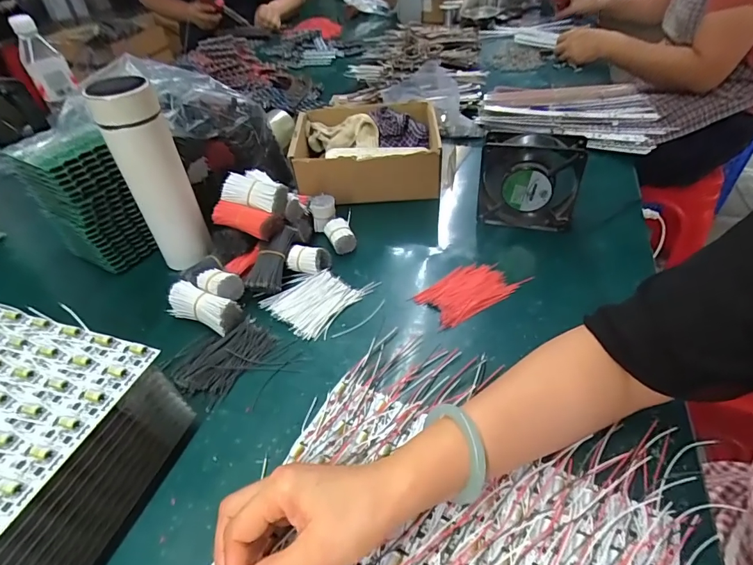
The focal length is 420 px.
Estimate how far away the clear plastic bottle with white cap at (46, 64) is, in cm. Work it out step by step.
Edges: (11, 15), (62, 102)
Real span ≈ 18.5 cm
Apparent span = sqrt((62 - 11)^2 + (102 - 15)^2) = 101 px
Depth = focal length * real span / apparent span = 420 * 18.5 / 101 = 76.9 cm
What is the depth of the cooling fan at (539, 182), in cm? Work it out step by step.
Edges: (479, 180), (581, 180)
Real span ≈ 13.2 cm
Apparent span = 581 - 479 = 102 px
Depth = focal length * real span / apparent span = 420 * 13.2 / 102 = 54.4 cm
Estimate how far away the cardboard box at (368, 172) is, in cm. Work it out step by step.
Edges: (288, 158), (441, 150)
Real span ≈ 24.5 cm
Apparent span = sqrt((441 - 288)^2 + (158 - 150)^2) = 153 px
Depth = focal length * real span / apparent span = 420 * 24.5 / 153 = 67.3 cm
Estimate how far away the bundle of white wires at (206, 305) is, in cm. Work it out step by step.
Edges: (168, 293), (239, 323)
Real span ≈ 8.8 cm
Apparent span = sqrt((239 - 168)^2 + (323 - 293)^2) = 77 px
Depth = focal length * real span / apparent span = 420 * 8.8 / 77 = 48.0 cm
